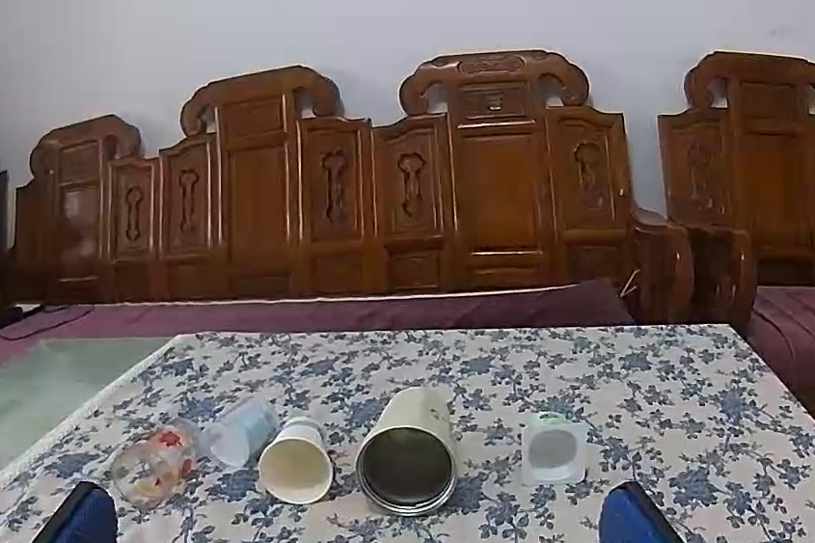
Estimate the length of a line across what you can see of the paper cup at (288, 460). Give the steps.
Actual span ≈ 6.9 cm
Opposite edges: (259, 460), (331, 460)
Span in the image = 331 - 259 = 72 px
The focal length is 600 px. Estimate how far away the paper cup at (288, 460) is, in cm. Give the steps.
Depth = focal length · actual span / span in the image = 600 · 6.9 / 72 = 57.5 cm
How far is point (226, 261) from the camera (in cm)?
178.6
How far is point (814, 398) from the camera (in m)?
0.855
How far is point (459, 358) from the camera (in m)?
0.871
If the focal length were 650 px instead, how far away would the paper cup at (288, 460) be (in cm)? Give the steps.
Depth = focal length · actual span / span in the image = 650 · 6.9 / 72 = 62.3 cm
